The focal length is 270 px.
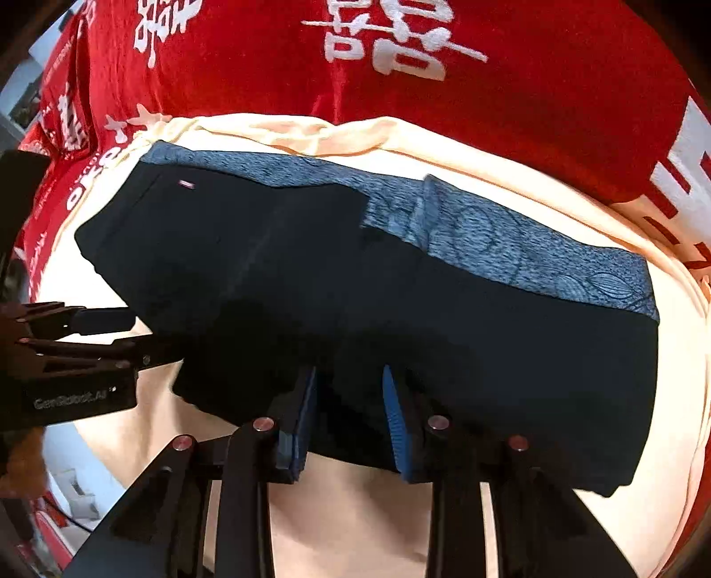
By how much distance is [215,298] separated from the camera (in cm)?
18.8

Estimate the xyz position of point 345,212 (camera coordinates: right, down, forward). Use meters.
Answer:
(-0.001, -0.067, 0.197)

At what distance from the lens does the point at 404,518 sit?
11.8cm

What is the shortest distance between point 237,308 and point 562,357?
227 mm

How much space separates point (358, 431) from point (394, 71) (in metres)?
0.30

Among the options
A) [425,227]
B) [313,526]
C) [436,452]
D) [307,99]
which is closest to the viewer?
[436,452]

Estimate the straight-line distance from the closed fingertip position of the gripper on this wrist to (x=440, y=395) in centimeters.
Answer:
5.5

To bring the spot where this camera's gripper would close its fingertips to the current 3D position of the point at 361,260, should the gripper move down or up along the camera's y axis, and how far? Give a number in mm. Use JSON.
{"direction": "up", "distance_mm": 64}

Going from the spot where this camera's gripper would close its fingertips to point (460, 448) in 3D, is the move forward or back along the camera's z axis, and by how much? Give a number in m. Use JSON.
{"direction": "back", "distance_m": 0.064}

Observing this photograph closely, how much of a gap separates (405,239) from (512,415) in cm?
13.5

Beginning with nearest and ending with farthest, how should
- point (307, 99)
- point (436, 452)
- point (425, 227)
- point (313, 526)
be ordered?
point (436, 452) < point (313, 526) < point (425, 227) < point (307, 99)

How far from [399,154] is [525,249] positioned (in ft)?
0.49

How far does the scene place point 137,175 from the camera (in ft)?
0.90

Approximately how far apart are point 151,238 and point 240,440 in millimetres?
258

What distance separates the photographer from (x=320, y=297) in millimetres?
175

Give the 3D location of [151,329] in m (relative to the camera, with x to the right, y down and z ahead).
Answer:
(-0.166, 0.022, 0.186)

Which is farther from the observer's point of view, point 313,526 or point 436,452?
point 313,526

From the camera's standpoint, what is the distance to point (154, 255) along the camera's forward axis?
0.22 m

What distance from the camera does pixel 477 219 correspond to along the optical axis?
0.18 metres

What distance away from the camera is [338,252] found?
0.609 feet

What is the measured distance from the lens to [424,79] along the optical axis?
18.7 centimetres

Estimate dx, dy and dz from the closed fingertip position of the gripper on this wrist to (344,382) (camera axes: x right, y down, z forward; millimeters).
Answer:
(-3, 9, 22)

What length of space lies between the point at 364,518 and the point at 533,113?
341mm

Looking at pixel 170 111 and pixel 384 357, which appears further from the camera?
pixel 170 111

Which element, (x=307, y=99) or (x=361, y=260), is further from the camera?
(x=307, y=99)

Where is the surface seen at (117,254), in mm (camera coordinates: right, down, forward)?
(-262, -55, 224)

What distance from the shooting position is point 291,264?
0.19 m
